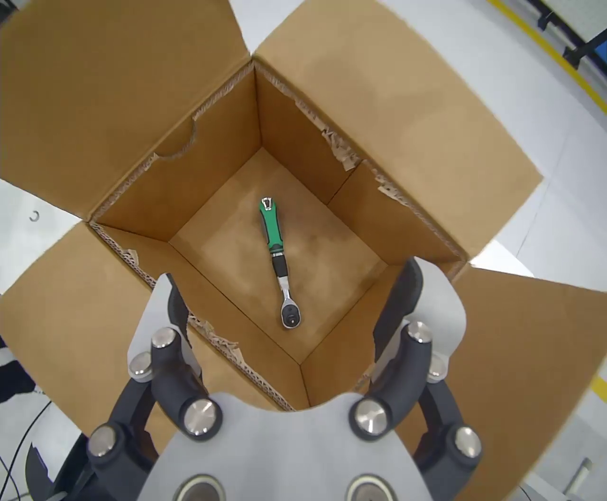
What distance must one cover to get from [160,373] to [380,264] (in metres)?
0.37

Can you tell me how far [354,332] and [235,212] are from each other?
0.846 ft

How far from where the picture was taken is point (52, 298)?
7.55 inches

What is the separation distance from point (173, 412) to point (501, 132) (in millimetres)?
351

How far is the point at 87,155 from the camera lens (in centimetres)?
17.7

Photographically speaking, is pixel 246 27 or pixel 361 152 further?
pixel 246 27

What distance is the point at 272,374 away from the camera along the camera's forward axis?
25.7cm

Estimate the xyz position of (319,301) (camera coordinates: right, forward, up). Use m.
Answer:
(0.029, 0.377, -0.085)

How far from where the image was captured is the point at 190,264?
358 millimetres

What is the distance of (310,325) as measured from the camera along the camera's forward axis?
14.63 inches

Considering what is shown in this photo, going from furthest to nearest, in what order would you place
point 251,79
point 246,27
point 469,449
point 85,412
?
point 246,27, point 251,79, point 85,412, point 469,449

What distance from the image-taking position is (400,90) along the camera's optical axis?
0.23 metres

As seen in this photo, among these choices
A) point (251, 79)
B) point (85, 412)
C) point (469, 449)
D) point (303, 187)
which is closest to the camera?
point (469, 449)

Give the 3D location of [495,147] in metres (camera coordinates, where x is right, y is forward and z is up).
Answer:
(0.209, 0.233, 0.111)

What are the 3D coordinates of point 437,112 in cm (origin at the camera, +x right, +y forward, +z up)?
(14.2, 22.9, 14.5)

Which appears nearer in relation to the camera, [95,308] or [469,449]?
[469,449]

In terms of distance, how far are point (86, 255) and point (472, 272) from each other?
0.39 metres

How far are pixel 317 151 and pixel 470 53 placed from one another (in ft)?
5.65

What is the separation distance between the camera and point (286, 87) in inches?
9.23

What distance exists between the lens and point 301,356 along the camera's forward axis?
0.37 meters

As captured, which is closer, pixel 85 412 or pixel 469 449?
pixel 469 449

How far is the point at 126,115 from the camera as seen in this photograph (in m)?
0.18

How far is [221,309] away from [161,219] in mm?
147
